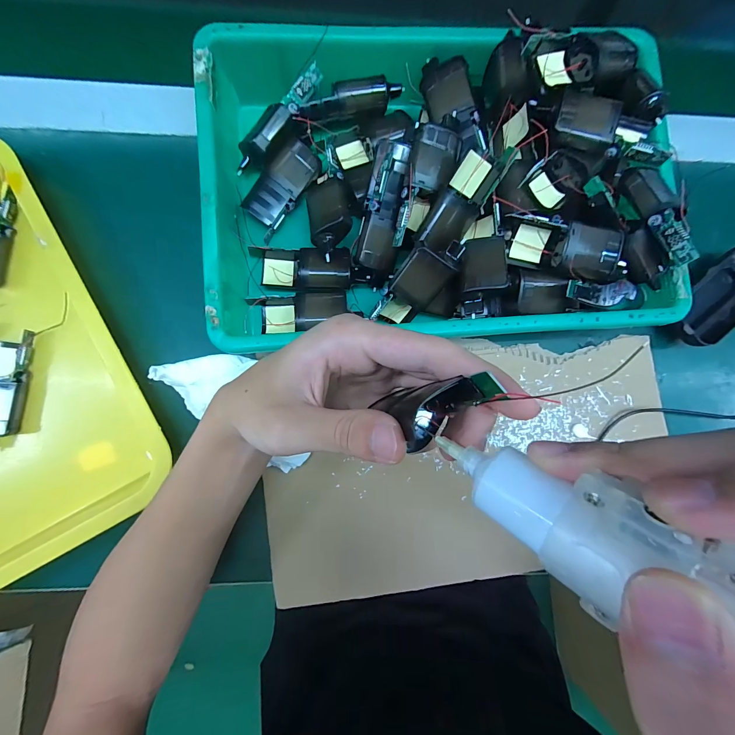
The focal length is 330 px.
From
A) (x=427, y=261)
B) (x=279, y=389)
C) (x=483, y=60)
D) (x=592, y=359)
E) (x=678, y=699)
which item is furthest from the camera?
(x=592, y=359)

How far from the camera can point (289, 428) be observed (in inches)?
5.56

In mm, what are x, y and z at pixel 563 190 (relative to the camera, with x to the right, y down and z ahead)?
(152, -137, 258)

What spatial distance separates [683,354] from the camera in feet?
1.082

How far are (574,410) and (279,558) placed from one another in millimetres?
294

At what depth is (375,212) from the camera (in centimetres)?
26.4

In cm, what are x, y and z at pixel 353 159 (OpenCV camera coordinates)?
(-1.3, -19.6, 31.2)

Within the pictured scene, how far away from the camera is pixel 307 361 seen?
0.505ft

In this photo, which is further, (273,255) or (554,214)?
(273,255)

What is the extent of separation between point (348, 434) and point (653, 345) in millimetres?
341

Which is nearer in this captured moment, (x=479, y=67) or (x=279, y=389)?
(x=279, y=389)

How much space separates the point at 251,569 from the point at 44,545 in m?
0.153

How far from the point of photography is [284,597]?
0.278m

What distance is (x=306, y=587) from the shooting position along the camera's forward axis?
0.280 m

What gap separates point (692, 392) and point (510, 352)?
0.605 ft

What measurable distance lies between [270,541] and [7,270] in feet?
1.061

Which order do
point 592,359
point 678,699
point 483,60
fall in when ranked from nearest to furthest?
point 678,699, point 483,60, point 592,359

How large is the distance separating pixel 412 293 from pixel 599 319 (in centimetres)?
14.4

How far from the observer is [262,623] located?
0.457m

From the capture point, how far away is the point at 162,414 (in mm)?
278

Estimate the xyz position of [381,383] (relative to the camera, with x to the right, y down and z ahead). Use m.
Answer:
(0.007, 0.009, 0.177)

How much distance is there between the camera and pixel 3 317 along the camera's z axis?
283 millimetres

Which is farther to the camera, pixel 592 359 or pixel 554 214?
pixel 592 359
